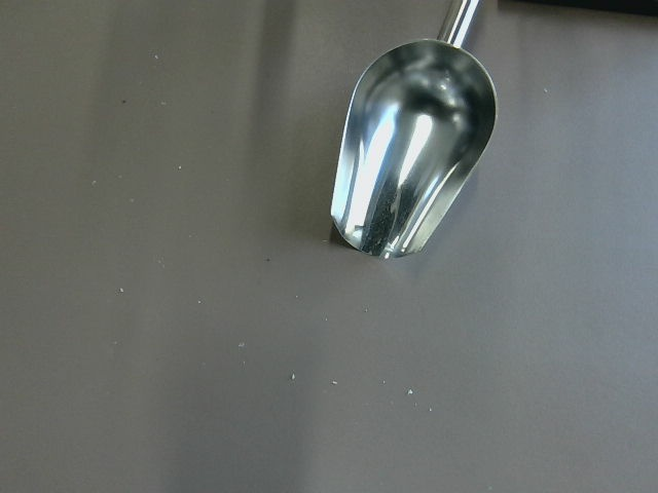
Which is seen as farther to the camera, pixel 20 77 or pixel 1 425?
pixel 20 77

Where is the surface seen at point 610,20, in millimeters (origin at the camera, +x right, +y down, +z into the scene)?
(215, -173, 363)

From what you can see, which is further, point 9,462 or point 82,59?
point 82,59

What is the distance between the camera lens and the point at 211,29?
1.218 feet

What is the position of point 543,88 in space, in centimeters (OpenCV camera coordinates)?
(16.0, -11.7, 35.6)

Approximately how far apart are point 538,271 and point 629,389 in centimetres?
9.9

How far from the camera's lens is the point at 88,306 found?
340 mm

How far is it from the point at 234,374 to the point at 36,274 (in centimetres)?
16.3

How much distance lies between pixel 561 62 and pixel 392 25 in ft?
0.431

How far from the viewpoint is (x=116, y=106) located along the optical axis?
36.4 centimetres

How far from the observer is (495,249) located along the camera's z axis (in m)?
0.339

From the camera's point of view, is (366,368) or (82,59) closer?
(366,368)

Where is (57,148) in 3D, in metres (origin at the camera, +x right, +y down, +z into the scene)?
(-0.207, -0.073, 0.359)

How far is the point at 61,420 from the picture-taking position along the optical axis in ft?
1.077

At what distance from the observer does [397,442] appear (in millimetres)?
321

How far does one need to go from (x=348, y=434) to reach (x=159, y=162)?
0.238m

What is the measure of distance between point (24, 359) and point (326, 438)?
0.220 m

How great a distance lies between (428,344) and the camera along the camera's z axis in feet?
1.083

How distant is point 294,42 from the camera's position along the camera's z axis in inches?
14.48

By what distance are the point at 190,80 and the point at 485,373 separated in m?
0.306

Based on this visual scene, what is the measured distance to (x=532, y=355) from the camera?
32.7 centimetres
